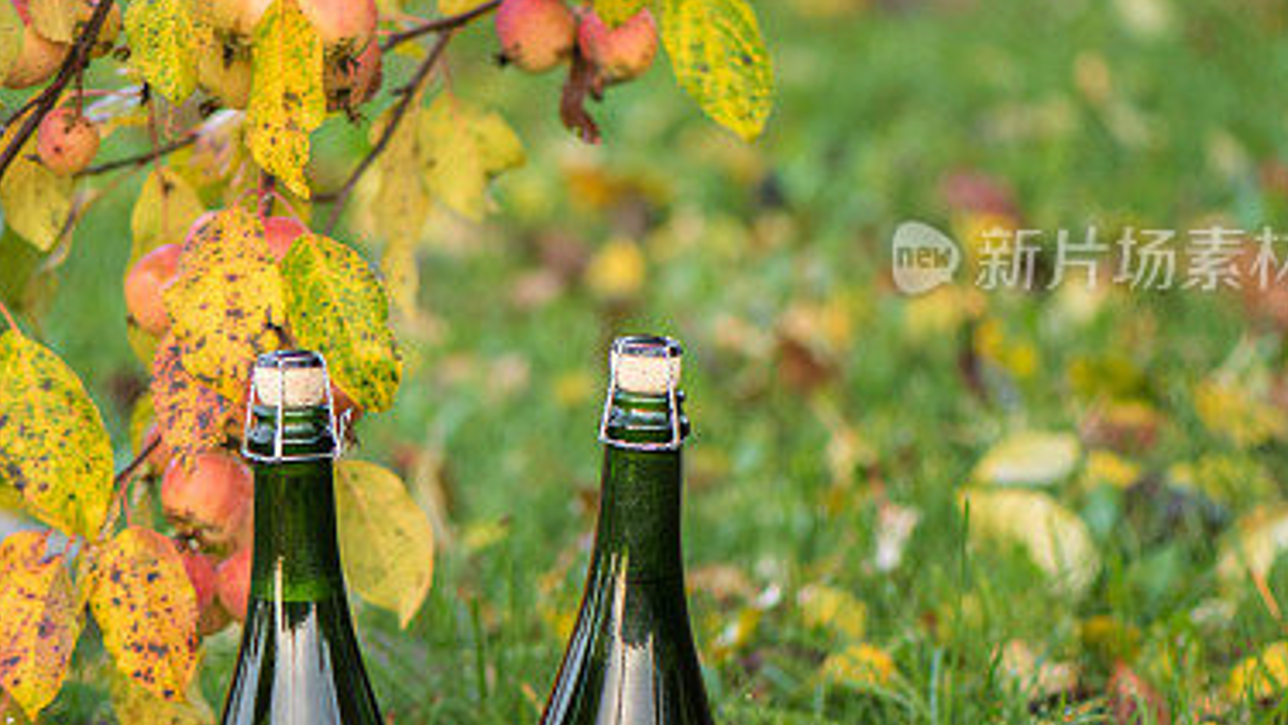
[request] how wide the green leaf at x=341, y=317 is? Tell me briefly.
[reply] It measures about 0.04 m.
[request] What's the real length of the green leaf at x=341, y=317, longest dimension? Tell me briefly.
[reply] I'd say 0.07 m.
